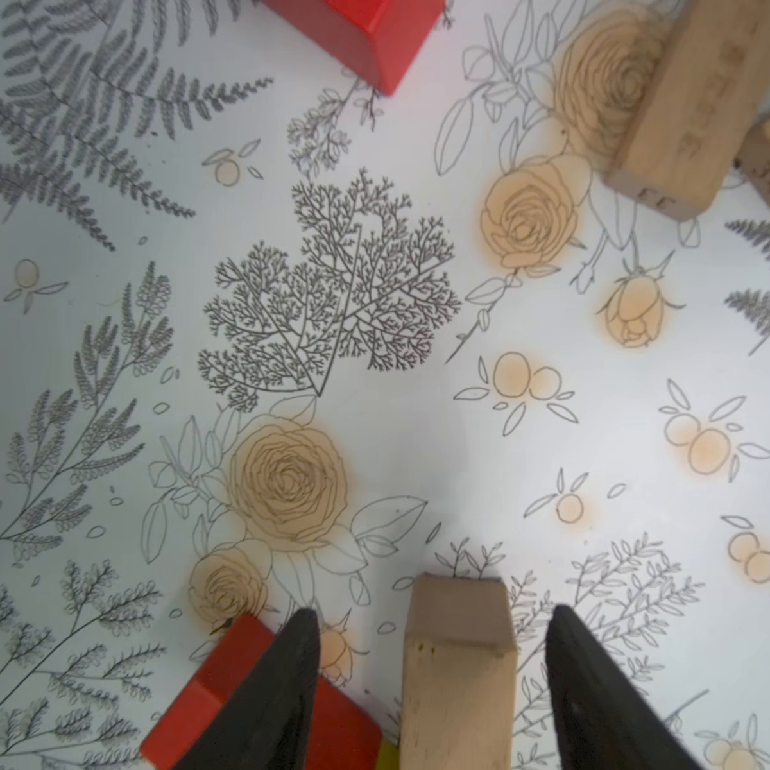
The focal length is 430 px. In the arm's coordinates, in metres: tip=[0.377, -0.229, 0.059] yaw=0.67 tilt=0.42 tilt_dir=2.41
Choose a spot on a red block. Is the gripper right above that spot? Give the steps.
Red block: pixel (370, 33)
Spot straight below the gripper: (436, 544)
Gap right in the image ≈ -0.013 m
Gap up in the image ≈ 0.124 m
Image right, in the arm's axes = (cos(yaw), sin(yaw)) = (cos(0.67), sin(0.67)) = (0.784, 0.621)
Image up, in the arm's axes = (-sin(yaw), cos(yaw)) = (-0.621, 0.784)
Move = gap right × image right + gap up × image up = -0.013 × (0.784, 0.621) + 0.124 × (-0.621, 0.784) = (-0.087, 0.089) m
Goal = tip + move = (0.377, -0.229) + (-0.087, 0.089) = (0.290, -0.140) m
Distance to move = √((-0.087)² + 0.089²) = 0.124 m
Lined up (within 0.02 m)? 0.124 ≥ 0.02, so no
